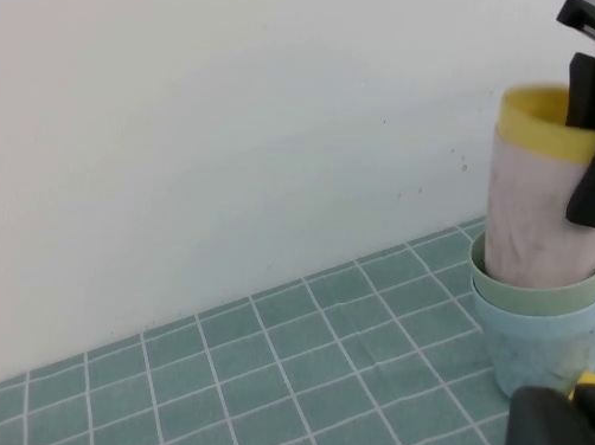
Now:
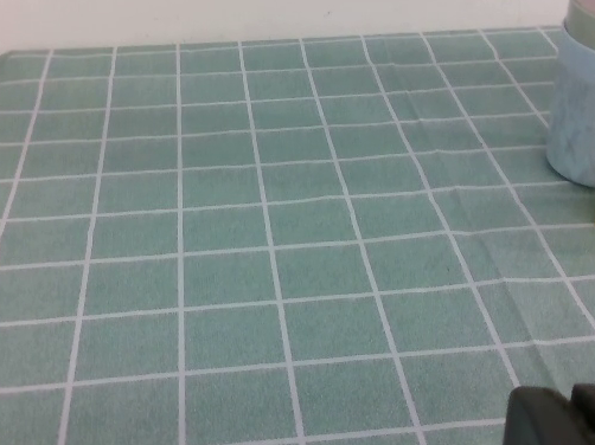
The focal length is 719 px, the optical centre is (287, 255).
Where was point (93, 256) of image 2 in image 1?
out of view
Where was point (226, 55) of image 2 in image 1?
[187, 334]
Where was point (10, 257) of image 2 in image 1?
out of view
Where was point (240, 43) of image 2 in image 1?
[197, 316]
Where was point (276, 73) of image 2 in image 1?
[237, 343]
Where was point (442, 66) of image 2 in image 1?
[383, 294]
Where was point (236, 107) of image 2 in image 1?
[208, 393]
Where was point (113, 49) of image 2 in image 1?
[83, 355]
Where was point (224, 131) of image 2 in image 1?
[202, 428]
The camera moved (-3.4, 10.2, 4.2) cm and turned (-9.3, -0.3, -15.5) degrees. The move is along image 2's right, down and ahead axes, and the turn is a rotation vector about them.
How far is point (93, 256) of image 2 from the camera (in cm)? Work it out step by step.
Same point in image 1: out of view, so can't triangulate
Depth ≈ 38.0 cm
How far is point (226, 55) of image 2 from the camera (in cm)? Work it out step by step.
Same point in image 1: (187, 334)
Lens distortion: small
With the camera's turn undone = (187, 334) rotated by (9.3, 0.3, 15.5) degrees = (189, 189)
Disparity in y = 189 - 55 = 134 px
Pixels from centre = 189 - 255 = -66 px
Depth = (focal length · move down - pixels from centre · move ahead) / disparity = (719 · 10.2 - (-66) · 4.2) / 134 = (7333.8 - (-277.2)) / 134 = 7611 / 134 = 56.8 cm
